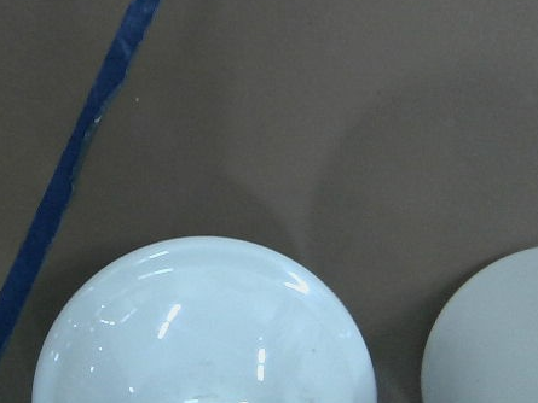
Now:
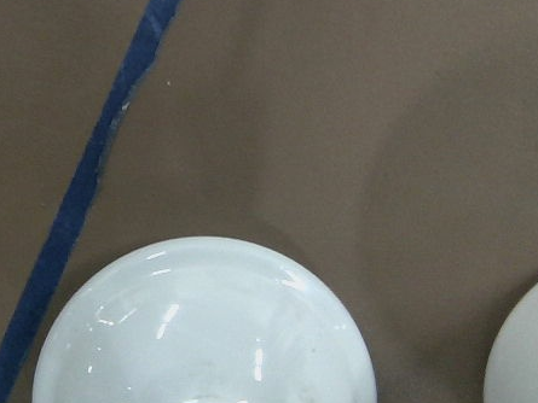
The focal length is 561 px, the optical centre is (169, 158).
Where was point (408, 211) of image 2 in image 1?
[351, 216]
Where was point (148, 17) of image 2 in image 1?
[118, 40]
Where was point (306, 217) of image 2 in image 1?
[260, 221]
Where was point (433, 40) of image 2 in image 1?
[373, 63]
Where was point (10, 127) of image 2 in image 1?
out of view
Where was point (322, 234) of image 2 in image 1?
[274, 236]
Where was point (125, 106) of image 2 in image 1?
[97, 120]
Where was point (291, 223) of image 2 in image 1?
[247, 226]
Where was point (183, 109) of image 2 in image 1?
[150, 122]
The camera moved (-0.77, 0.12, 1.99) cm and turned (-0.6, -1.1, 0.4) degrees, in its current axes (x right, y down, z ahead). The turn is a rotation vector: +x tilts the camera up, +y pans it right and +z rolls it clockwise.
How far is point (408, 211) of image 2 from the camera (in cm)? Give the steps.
Same point in image 1: (351, 216)
Lens distortion: small
With the camera's turn undone = (351, 216) rotated by (0.6, 1.1, -0.4) degrees = (363, 209)
Shift in x = 363 − 408 = -45 px
Pixels from centre = 363 − 169 = 194 px
Depth = (focal length × move right − pixels from centre × move ahead) ÷ shift = (561 × (-0.77) − 194 × 1.99) ÷ (-45) = (-431.97 − 386.06) ÷ (-45) = -818.03 ÷ (-45) = 18.2 cm
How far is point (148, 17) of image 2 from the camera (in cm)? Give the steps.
Same point in image 1: (118, 40)
Lens distortion: small
With the camera's turn undone = (118, 40) rotated by (0.6, 1.1, -0.4) degrees = (128, 34)
Shift in x = 128 − 148 = -20 px
Pixels from centre = 128 − 169 = -41 px
Depth = (focal length × move right − pixels from centre × move ahead) ÷ shift = (561 × (-0.77) − (-41) × 1.99) ÷ (-20) = (-431.97 − (-81.59)) ÷ (-20) = -350.38 ÷ (-20) = 17.5 cm
